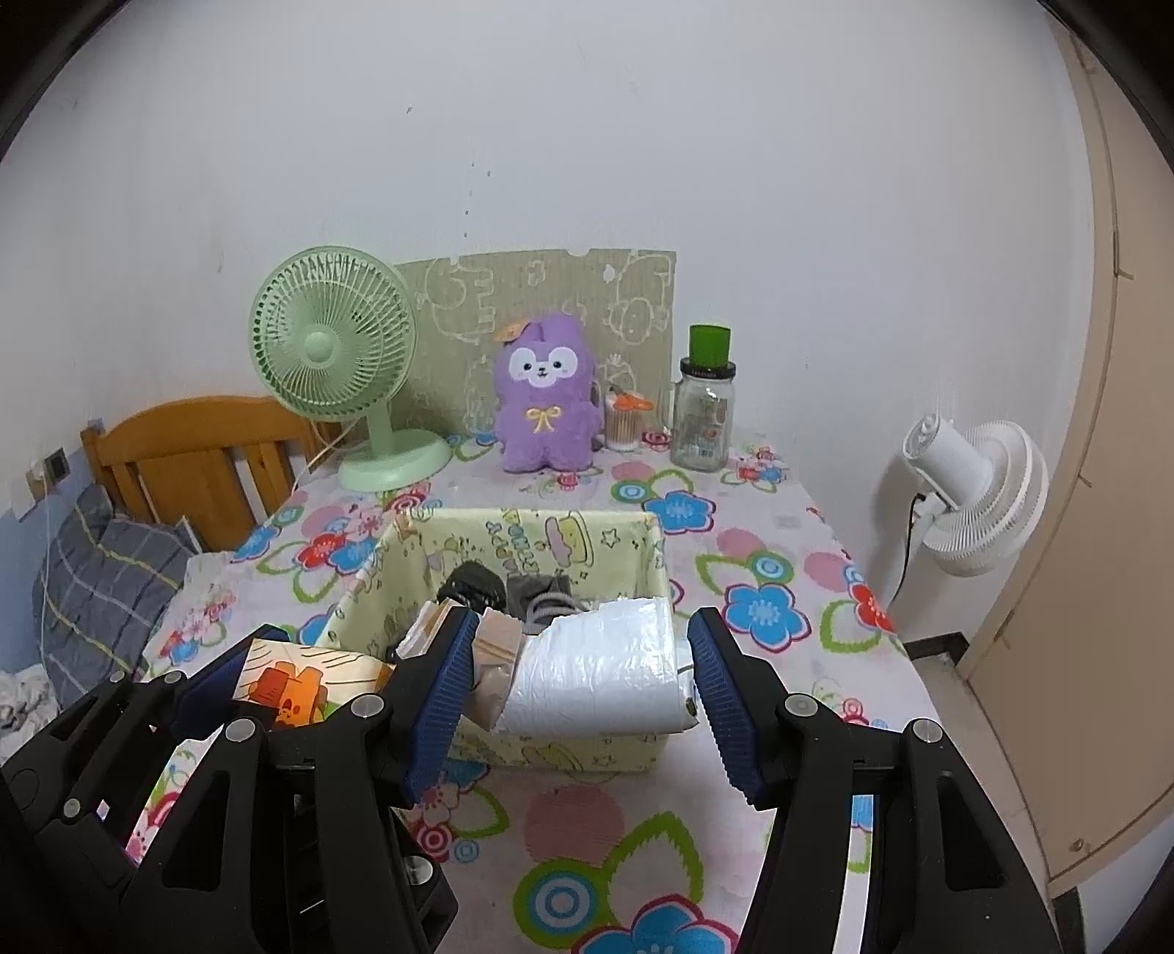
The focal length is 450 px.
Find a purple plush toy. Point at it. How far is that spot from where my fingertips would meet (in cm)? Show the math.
Where the fingertips would meet: pixel (586, 627), depth ≈ 12.9 cm
Purple plush toy: pixel (548, 419), depth ≈ 56.9 cm
Forward = object depth − fingertip depth = 56.9 − 12.9 = 44.0 cm
Right of the fingertips ≈ -4.5 cm
Down from the fingertips ≈ -14.3 cm
Total distance = √(forward² + right² + down²) = √(44.0² + (-4.5)² + (-14.3)²) = 46.5 cm
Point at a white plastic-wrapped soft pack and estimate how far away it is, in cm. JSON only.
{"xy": [609, 671], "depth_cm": 11.0}
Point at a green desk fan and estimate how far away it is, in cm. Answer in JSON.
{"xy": [332, 336], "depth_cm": 41.5}
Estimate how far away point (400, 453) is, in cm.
61.0
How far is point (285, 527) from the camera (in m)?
0.494
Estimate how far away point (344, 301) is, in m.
0.405
